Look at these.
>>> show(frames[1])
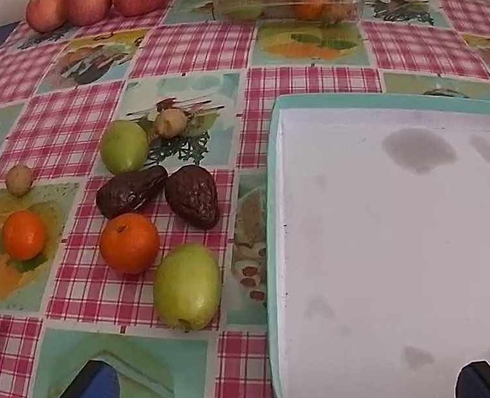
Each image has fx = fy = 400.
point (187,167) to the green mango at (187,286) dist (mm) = 92
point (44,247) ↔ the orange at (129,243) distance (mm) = 94
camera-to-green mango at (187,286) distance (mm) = 210
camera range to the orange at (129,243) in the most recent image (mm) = 236
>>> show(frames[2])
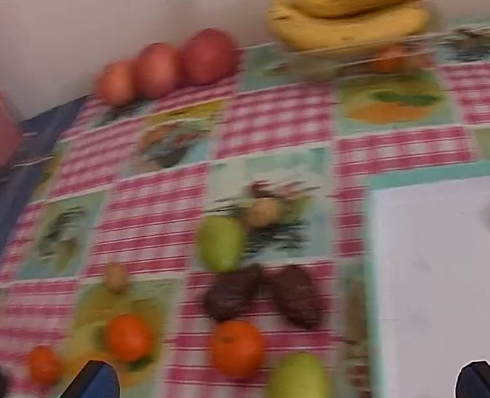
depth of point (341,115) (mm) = 381
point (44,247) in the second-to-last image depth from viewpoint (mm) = 278
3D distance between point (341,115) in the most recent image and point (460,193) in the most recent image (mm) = 146
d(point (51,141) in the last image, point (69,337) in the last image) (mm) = 393
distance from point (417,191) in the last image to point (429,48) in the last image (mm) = 173
